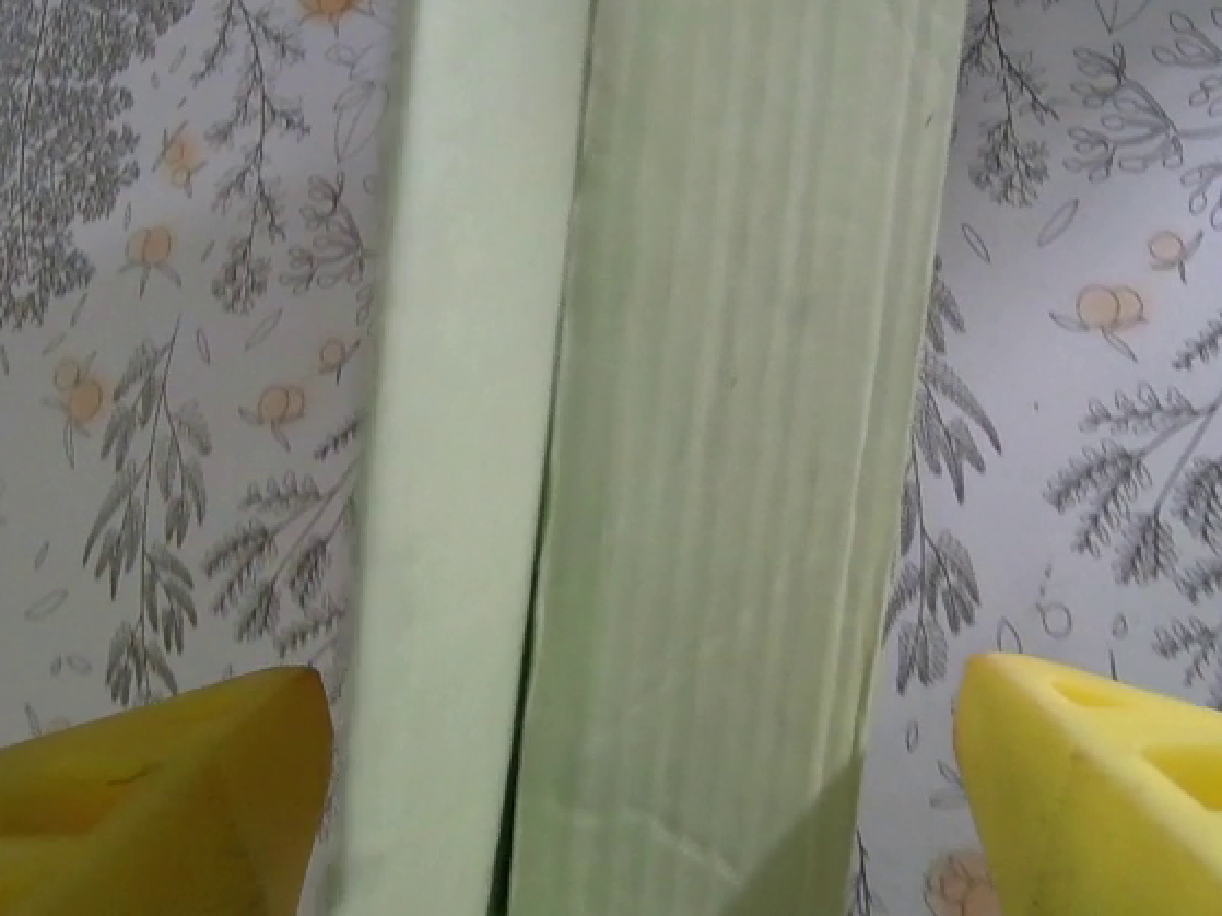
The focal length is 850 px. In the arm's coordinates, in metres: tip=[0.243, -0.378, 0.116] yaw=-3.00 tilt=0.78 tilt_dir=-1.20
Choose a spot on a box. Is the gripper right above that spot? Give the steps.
Box: at (750, 416)
Spot straight below the gripper: (642, 704)
Offset right in the picture ≈ 0.016 m
Offset up in the picture ≈ 0.025 m
Picture right, in the arm's axes = (cos(yaw), sin(yaw)) = (cos(-3.00), sin(-3.00)) = (-0.990, -0.141)
Picture up, in the arm's axes = (-sin(yaw), cos(yaw)) = (0.141, -0.990)
Move = offset right · picture right + offset up · picture up = 0.016 · (-0.990, -0.141) + 0.025 · (0.141, -0.990) = (-0.012, -0.027) m
Goal = tip + move = (0.243, -0.378) + (-0.012, -0.027) = (0.231, -0.405) m
Length of the move = √((-0.012)² + (-0.027)²) = 0.030 m
Lined up (within 0.02 m)? 0.030 ≥ 0.02, so no
